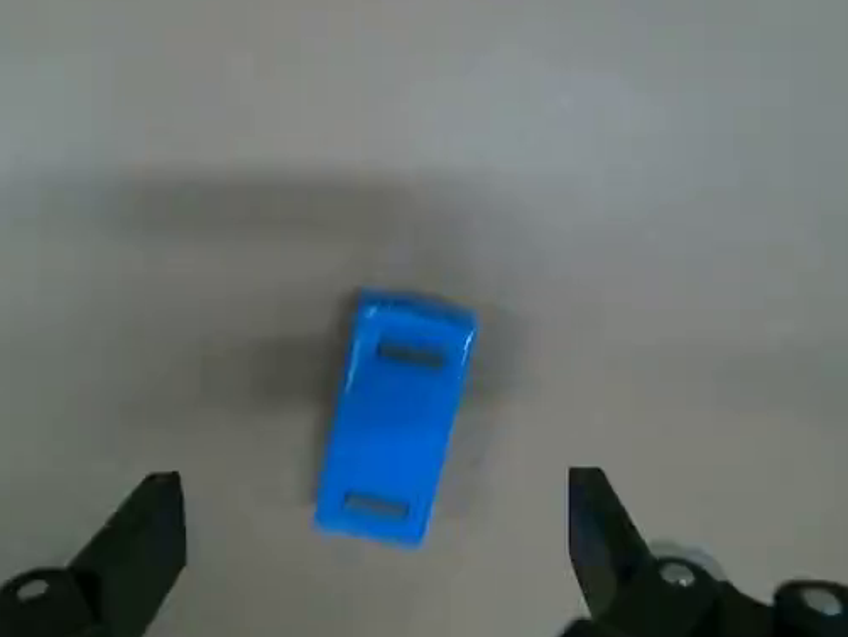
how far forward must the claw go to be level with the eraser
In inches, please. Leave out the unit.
5.1
